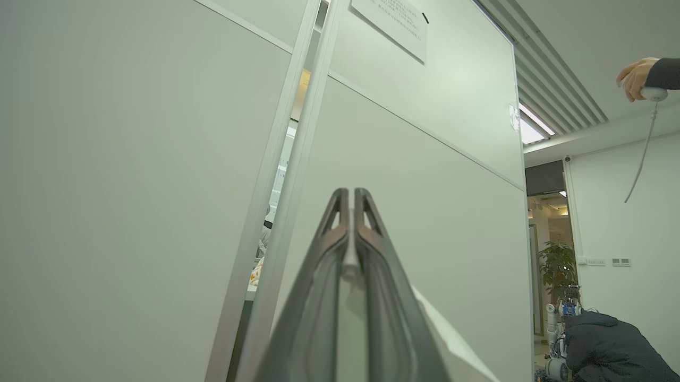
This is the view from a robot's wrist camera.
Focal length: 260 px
estimated 3D distance, the dark jacket @ 606,345 to the metal post @ 288,186: 102.0 in
closest between the dark jacket @ 606,345 and the metal post @ 288,186: the metal post
measured depth of the point at 414,40: 31.9 in
depth at the point at 238,319: 16.2 in
